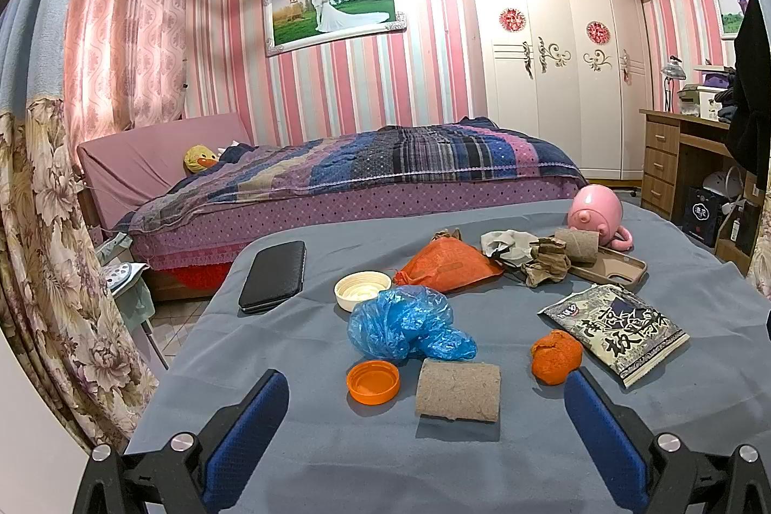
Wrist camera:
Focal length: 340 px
length the blue plastic bag at (407, 321) please
[A] 4 centimetres [B] 8 centimetres
[B]

I'm wondering whether the blue plastic bag at (407, 321) is less wide than 2 centimetres.
[A] Yes [B] No
[B]

What's the depth of the orange ball at (558, 353) in this frame?
[A] 22 centimetres [B] 62 centimetres [C] 32 centimetres [D] 44 centimetres
[A]

Which object has the greater depth, the black phone at (275, 277) or the orange lid at (374, 382)?
[A] the orange lid [B] the black phone
[B]

